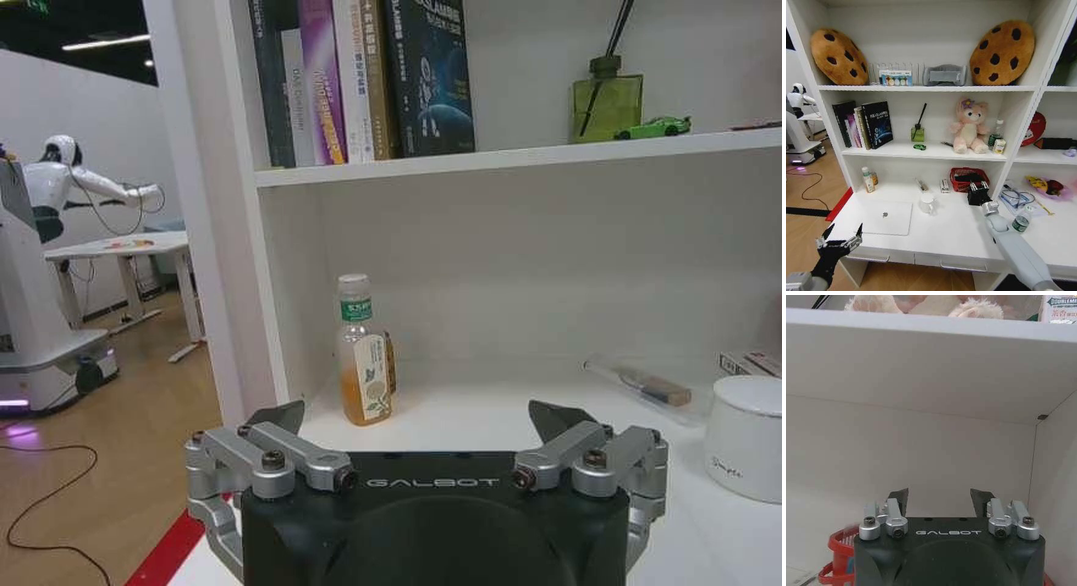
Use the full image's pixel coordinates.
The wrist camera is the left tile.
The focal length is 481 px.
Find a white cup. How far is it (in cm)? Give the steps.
Pixel: (748, 435)
Edges: (742, 375), (742, 496)
Apparent size = 496 − 375 = 121 px
Physical size ≈ 11.6 cm
Depth = focal length × physical size ÷ apparent size = 481 × 11.6 ÷ 121 = 46.1 cm
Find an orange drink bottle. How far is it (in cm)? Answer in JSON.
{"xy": [363, 367], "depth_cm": 61.5}
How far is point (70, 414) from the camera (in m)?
2.42
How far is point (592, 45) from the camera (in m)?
0.67
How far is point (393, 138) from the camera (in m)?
0.57
